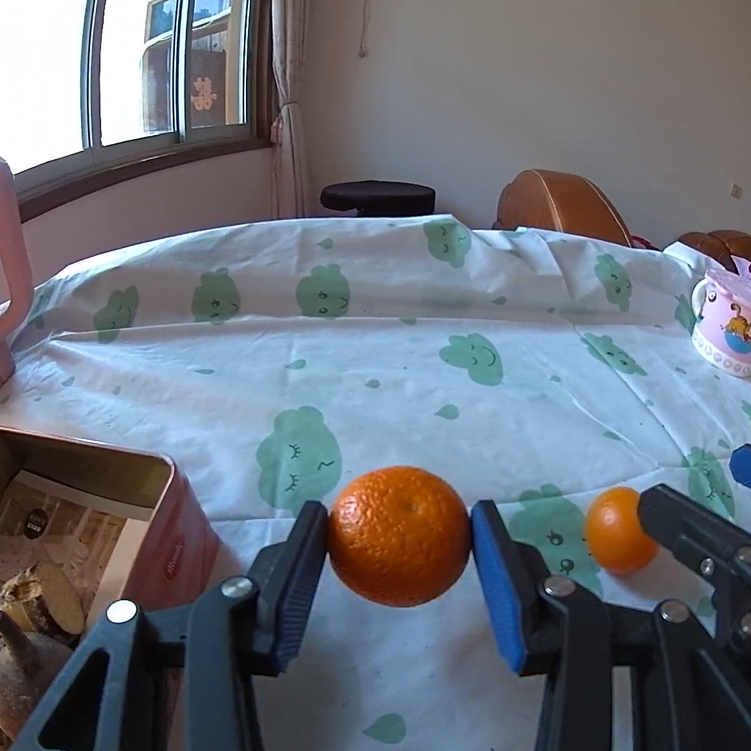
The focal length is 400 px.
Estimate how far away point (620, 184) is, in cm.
186.7
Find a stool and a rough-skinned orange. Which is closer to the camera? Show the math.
Stool: pixel (368, 197), depth ≈ 171.3 cm
Rough-skinned orange: pixel (400, 530), depth ≈ 10.7 cm
Depths: 10.7 < 171.3
Closer: rough-skinned orange
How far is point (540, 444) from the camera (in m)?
0.212
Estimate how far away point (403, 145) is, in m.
1.971
